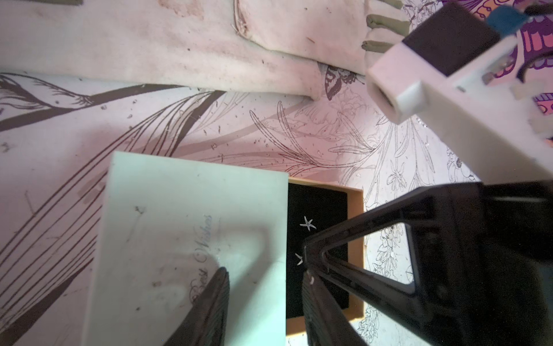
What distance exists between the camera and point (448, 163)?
0.302 meters

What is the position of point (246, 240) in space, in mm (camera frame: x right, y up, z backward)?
(-11, -35, -105)

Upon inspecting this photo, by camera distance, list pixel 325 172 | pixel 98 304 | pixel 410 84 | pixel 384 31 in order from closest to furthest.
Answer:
pixel 98 304 < pixel 410 84 < pixel 325 172 < pixel 384 31

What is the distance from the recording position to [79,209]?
103 millimetres

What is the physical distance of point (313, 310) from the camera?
3.05 inches

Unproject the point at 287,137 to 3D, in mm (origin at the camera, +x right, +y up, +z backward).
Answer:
(18, 27, -170)

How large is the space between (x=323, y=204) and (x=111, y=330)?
0.429ft

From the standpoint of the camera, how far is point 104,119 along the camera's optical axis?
0.368ft

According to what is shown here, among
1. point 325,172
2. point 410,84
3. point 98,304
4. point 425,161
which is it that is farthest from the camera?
point 425,161

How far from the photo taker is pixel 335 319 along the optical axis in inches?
2.49

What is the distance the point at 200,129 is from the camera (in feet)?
0.448

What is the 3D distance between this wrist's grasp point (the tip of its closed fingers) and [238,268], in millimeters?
16

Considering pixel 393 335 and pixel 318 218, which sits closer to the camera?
pixel 318 218

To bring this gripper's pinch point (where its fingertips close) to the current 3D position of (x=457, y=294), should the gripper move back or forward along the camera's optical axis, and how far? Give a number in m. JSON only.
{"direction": "back", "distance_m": 0.017}

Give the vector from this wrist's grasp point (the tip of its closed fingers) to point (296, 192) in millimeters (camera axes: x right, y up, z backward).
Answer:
(20, 35, -42)

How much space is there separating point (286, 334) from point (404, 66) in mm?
152

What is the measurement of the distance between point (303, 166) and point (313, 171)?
0.012 meters

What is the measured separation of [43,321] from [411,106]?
208 millimetres

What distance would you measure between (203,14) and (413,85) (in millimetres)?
141

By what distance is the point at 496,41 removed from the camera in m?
0.082

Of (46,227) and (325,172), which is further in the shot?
(325,172)

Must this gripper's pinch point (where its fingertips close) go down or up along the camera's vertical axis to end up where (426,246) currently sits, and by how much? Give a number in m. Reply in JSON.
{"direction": "up", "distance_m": 0.017}

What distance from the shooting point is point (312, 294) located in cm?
7.8

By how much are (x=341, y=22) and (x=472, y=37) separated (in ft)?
0.482

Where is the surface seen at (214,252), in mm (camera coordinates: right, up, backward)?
(-26, -38, -97)

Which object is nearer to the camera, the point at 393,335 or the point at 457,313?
the point at 457,313

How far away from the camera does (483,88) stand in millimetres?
85
